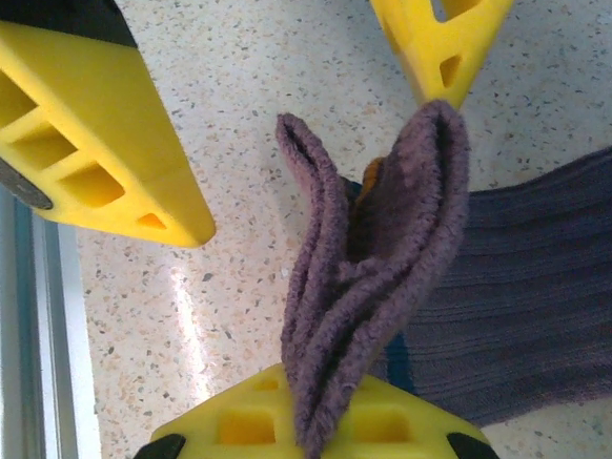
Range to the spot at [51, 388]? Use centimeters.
Roughly 19.0 cm.
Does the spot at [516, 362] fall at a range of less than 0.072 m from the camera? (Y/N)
N
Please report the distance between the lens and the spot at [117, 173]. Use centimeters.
Maybe 8.9 cm.
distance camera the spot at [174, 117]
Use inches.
The spot at [174, 117] sits about 9.0 in away.
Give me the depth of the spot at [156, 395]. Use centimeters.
Somewhere near 17.1 cm.
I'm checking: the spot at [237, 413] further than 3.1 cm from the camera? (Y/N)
Y
